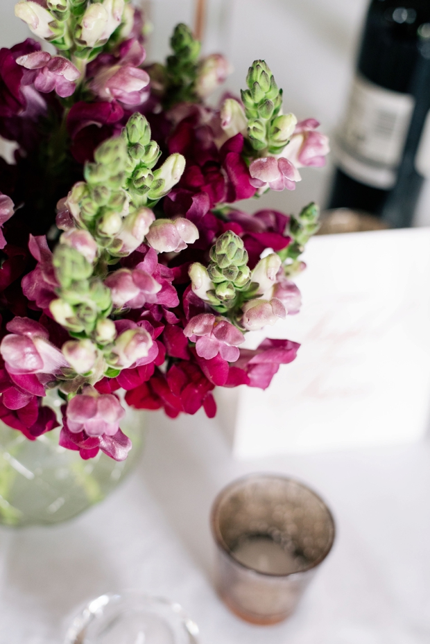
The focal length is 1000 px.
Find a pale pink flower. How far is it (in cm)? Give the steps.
Pixel: (49, 73)
Endpoints: (16, 59), (75, 84)
Apparent span = sqrt((75 - 16)^2 + (84 - 59)^2) = 64 px
True span: about 2.6 cm
Depth = focal length * true span / apparent span = 1000 * 2.6 / 64 = 40.6 cm
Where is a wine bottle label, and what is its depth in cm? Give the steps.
Pixel: (374, 134)
Endpoints: (368, 184), (379, 86)
Apparent span = sqrt((379 - 368)^2 + (184 - 86)^2) = 99 px
True span: about 6.7 cm
Depth = focal length * true span / apparent span = 1000 * 6.7 / 99 = 67.7 cm
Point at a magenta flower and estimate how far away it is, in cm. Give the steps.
Pixel: (261, 363)
Endpoints: (225, 385), (297, 342)
Apparent span = sqrt((297 - 225)^2 + (385 - 342)^2) = 84 px
True span: about 3.6 cm
Depth = focal length * true span / apparent span = 1000 * 3.6 / 84 = 42.9 cm
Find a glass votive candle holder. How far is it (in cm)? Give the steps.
Pixel: (268, 545)
Endpoints: (254, 622), (280, 477)
Apparent span = sqrt((280 - 254)^2 + (622 - 477)^2) = 147 px
True span: about 8.1 cm
Depth = focal length * true span / apparent span = 1000 * 8.1 / 147 = 55.1 cm
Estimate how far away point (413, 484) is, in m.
0.625
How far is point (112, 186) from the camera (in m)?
0.368
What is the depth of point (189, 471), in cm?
62.5
